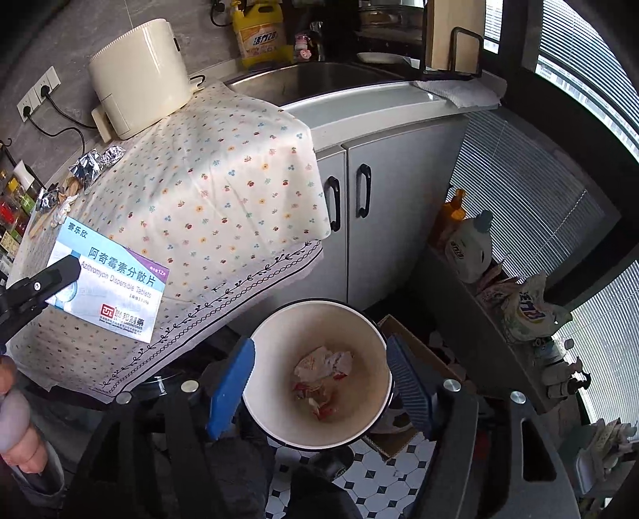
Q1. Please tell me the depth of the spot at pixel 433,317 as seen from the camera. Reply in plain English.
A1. Judging by eye, the spot at pixel 433,317 is 98.0 centimeters from the camera.

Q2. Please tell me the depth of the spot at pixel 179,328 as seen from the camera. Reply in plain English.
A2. Judging by eye, the spot at pixel 179,328 is 39.6 centimeters from the camera.

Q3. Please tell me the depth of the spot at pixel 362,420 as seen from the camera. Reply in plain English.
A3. Judging by eye, the spot at pixel 362,420 is 34.2 centimeters from the camera.

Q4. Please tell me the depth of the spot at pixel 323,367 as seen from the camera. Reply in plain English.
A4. Judging by eye, the spot at pixel 323,367 is 53.3 centimeters from the camera.

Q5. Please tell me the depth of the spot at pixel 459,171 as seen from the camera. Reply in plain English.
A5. Judging by eye, the spot at pixel 459,171 is 62.5 centimeters from the camera.

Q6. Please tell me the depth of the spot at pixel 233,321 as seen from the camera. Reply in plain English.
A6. Judging by eye, the spot at pixel 233,321 is 53.6 centimeters from the camera.

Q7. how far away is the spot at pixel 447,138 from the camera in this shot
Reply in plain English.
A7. The spot at pixel 447,138 has a depth from the camera of 40.2 centimeters.

